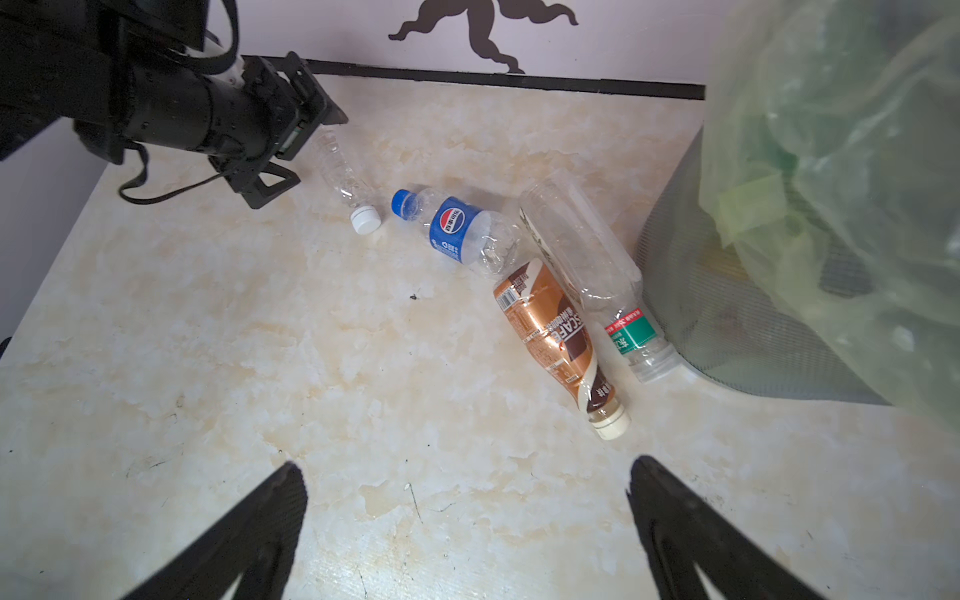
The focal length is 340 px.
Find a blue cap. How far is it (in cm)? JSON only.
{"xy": [401, 194], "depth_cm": 38.9}
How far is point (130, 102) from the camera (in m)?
0.207
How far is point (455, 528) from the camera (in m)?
0.315
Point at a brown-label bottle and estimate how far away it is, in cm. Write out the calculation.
Pixel: (538, 309)
Endpoints: (544, 368), (589, 338)
Span in the image = √((589 − 544)² + (368 − 338)²) = 54 px
Physical span ≈ 4.8 cm
Distance from the camera = focal length × physical span ÷ span in the image = 340 × 4.8 ÷ 54 = 30.2 cm
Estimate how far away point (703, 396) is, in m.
0.317
